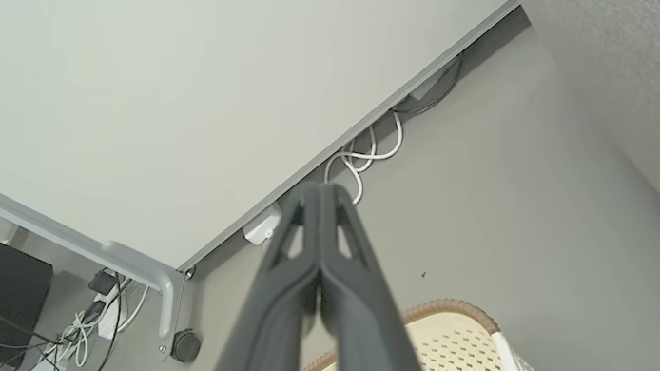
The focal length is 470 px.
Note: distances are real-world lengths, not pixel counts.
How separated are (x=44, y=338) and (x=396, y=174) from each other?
1.596 metres

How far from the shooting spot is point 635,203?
0.517 meters

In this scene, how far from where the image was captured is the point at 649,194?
0.511 m

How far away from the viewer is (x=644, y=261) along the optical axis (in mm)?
482

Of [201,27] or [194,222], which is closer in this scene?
[201,27]

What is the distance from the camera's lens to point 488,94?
76.4 centimetres

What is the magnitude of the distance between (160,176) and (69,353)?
91.0 cm

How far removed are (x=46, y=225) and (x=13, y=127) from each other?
0.802 ft

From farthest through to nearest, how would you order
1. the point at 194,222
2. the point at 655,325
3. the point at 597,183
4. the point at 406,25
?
the point at 194,222 > the point at 406,25 > the point at 597,183 > the point at 655,325

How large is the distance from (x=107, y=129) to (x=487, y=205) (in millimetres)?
629

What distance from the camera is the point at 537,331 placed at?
0.522 meters

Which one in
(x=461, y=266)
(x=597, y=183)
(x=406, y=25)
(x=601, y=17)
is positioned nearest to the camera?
(x=601, y=17)

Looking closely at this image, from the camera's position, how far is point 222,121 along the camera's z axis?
80.7 centimetres

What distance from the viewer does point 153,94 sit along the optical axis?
0.755 metres

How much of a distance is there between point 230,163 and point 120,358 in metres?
0.686

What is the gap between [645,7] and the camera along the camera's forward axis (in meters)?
0.235

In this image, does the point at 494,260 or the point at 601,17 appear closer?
the point at 601,17

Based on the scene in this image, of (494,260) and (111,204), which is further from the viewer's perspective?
(111,204)

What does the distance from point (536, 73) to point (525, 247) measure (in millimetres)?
292

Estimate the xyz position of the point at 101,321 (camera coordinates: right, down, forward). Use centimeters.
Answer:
(-66.7, 39.5, 134.5)

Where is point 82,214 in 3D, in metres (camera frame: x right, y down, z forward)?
(-0.491, 0.058, 0.910)

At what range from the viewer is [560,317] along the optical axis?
51.3 cm

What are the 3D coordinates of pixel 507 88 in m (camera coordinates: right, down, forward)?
(0.282, -0.154, 0.741)
